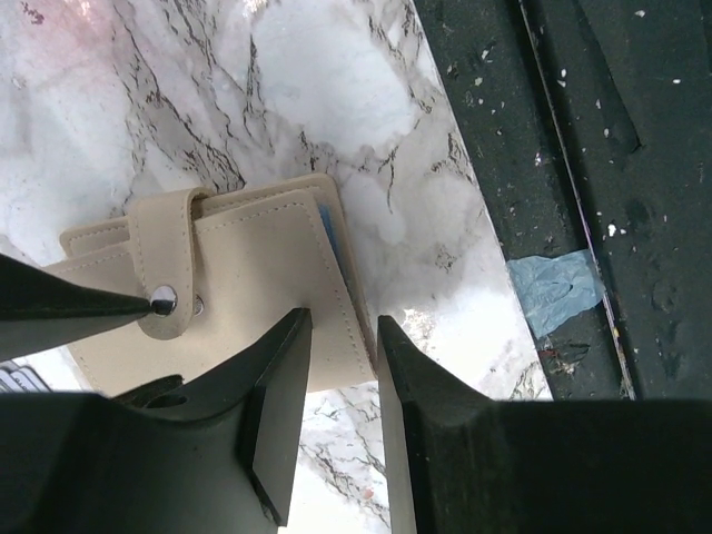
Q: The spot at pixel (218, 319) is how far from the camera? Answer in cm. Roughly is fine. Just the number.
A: 15
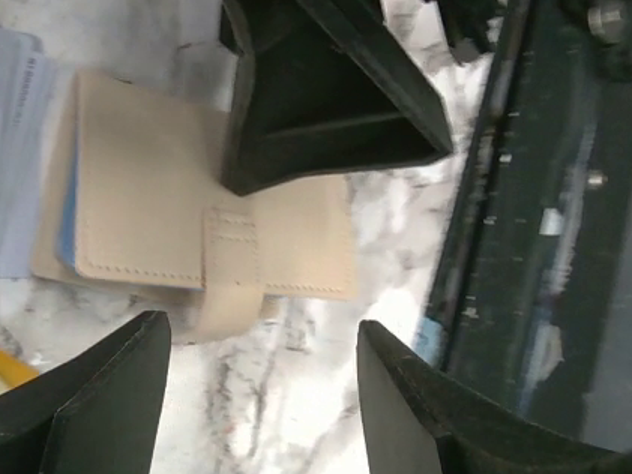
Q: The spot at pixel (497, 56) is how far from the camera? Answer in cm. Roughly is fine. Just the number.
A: 33
